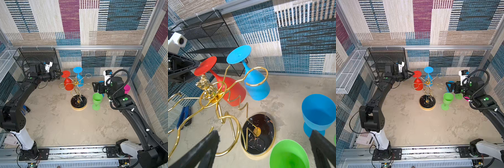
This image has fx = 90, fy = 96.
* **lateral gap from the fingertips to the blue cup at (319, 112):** right: 0.177 meters
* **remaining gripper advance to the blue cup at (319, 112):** 0.167 meters
